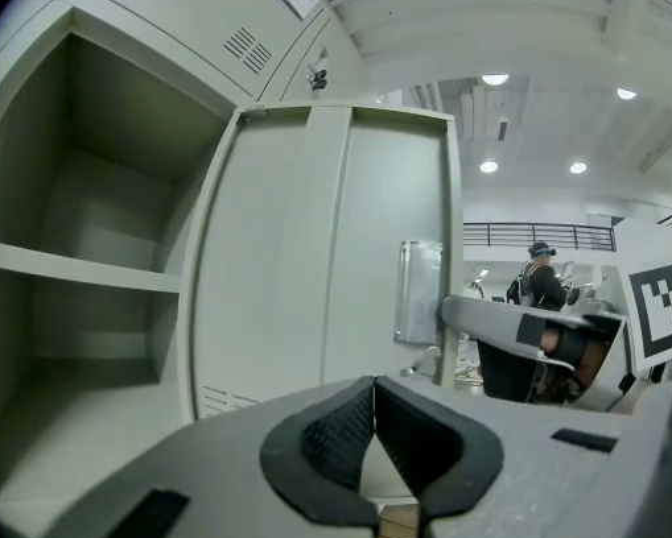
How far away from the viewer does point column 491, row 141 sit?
3.572 m or so.
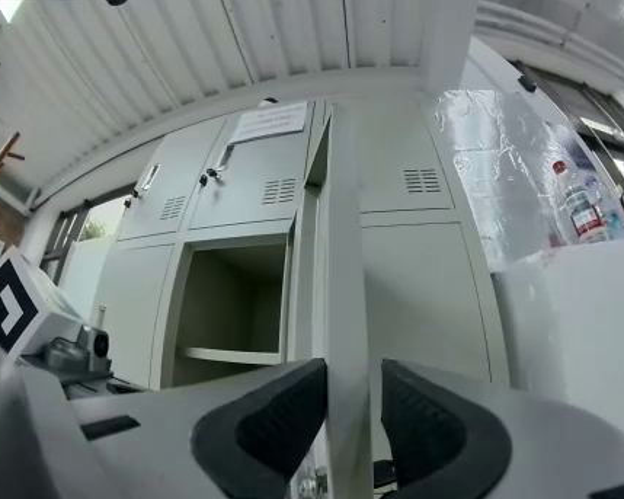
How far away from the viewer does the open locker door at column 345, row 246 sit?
0.121 m or so.
